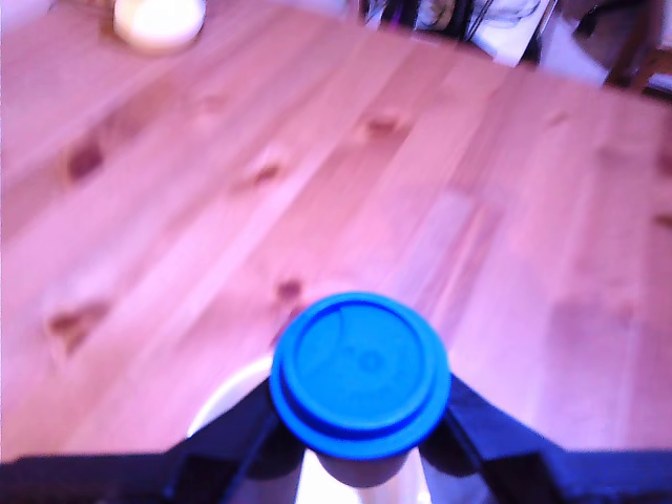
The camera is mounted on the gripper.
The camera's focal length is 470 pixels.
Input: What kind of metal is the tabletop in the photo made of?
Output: It looks like wood, not metal.
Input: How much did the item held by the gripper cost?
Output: The photo doesn't show what the held item cost, so I can't tell.
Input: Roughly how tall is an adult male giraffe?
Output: An adult male giraffe is roughly 5 to 5.5 metres tall.
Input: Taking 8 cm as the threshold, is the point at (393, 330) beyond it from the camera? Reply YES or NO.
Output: YES
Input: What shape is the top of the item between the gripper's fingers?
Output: Its top is round, like a disc.
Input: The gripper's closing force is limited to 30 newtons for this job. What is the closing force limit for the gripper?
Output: 30 newtons
